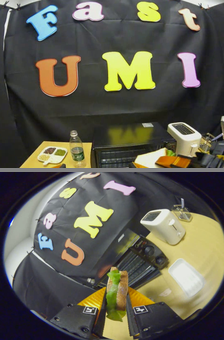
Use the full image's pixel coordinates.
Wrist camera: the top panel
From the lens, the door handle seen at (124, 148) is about 0.390m away.
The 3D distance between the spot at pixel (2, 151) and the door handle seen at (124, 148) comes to 0.830m.
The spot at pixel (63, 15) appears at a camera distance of 0.818m.
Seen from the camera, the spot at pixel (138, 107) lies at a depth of 0.831m.
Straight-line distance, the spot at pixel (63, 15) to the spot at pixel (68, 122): 0.882m.
